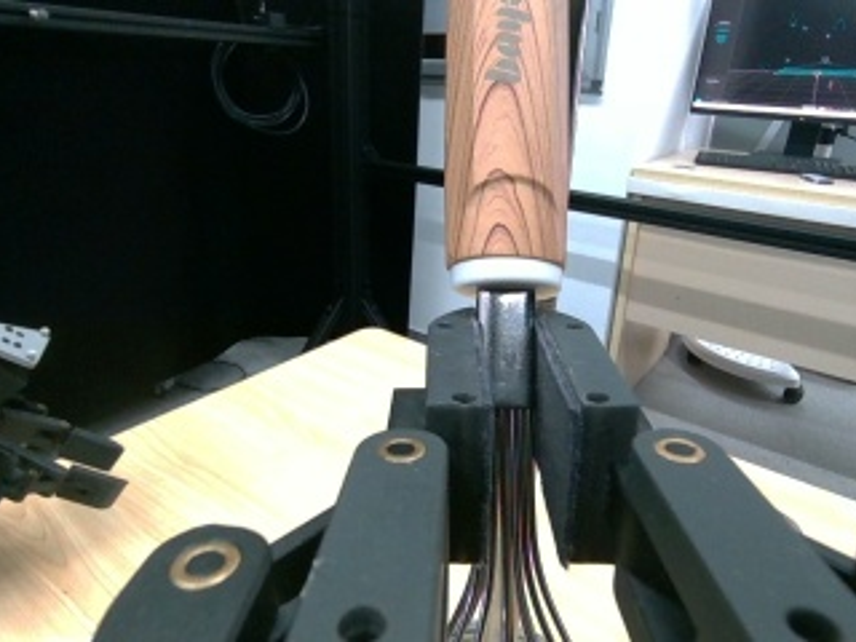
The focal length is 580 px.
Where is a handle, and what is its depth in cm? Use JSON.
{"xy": [506, 33], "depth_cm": 10.9}
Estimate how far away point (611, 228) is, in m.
1.528
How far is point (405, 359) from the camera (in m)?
0.756
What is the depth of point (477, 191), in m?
0.110
